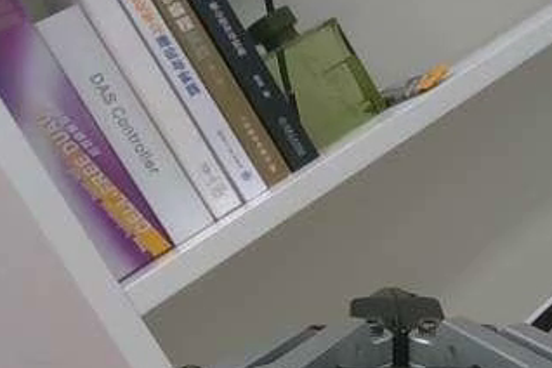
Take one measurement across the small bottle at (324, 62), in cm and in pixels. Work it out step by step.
True span ≈ 6.0 cm
Edge pixels: (290, 84), (351, 47)
Apparent span = √((351 - 290)² + (84 - 47)²) = 71 px
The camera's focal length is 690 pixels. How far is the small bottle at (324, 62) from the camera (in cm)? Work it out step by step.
Distance = focal length · true span / apparent span = 690 · 6.0 / 71 = 58.3 cm
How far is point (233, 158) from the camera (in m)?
0.46
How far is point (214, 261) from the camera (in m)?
0.40
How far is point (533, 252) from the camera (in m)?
0.77
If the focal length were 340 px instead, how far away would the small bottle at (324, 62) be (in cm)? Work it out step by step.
Distance = focal length · true span / apparent span = 340 · 6.0 / 71 = 28.7 cm
